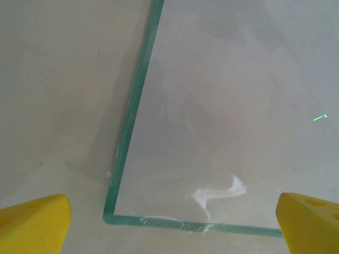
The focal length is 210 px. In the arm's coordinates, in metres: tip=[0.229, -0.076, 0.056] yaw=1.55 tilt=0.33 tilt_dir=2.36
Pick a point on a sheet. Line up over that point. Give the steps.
Sheet: pixel (222, 117)
Spot straight below the gripper: (158, 168)
Gap right in the picture ≈ 0.041 m
Gap up in the picture ≈ 0.032 m
Picture right, in the arm's axes = (cos(yaw), sin(yaw)) = (cos(1.55), sin(1.55)) = (0.021, 1.000)
Picture up, in the arm's axes = (-sin(yaw), cos(yaw)) = (-1.000, 0.021)
Move = gap right × picture right + gap up × picture up = 0.041 × (0.021, 1.000) + 0.032 × (-1.000, 0.021) = (-0.031, 0.042) m
New position = tip + move = (0.229, -0.076) + (-0.031, 0.042) = (0.198, -0.034) m
Length of the move = √((-0.031)² + 0.042²) = 0.052 m
Lined up before moving (within 0.02 m)? 0.052 ≥ 0.02, so no
